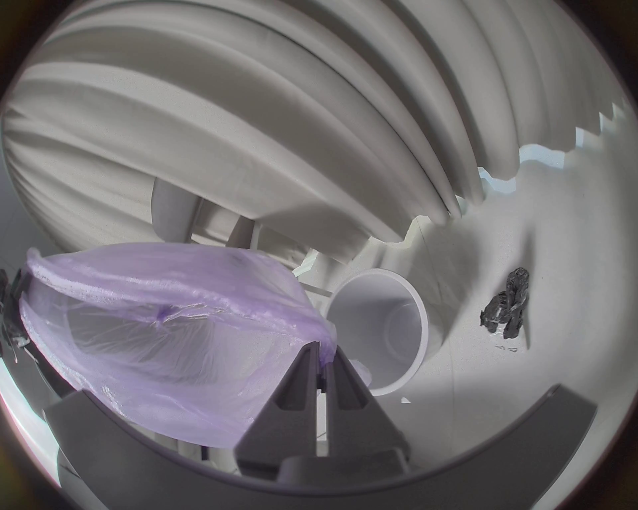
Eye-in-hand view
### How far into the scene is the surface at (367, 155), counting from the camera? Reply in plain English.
The camera sees the surface at (367, 155) at a depth of 34.6 cm.

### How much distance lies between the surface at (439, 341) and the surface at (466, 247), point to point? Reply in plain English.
The distance from the surface at (439, 341) to the surface at (466, 247) is 25.6 cm.

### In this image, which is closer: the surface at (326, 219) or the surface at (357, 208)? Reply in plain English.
Of the surface at (326, 219) and the surface at (357, 208), the camera is closer to the surface at (357, 208).

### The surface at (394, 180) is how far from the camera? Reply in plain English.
Seen from the camera, the surface at (394, 180) lies at a depth of 39.0 cm.

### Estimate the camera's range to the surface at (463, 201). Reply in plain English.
The camera's distance to the surface at (463, 201) comes out to 40.9 cm.

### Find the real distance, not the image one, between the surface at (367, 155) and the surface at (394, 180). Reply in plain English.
The segment joining the surface at (367, 155) and the surface at (394, 180) has a length of 10.0 cm.

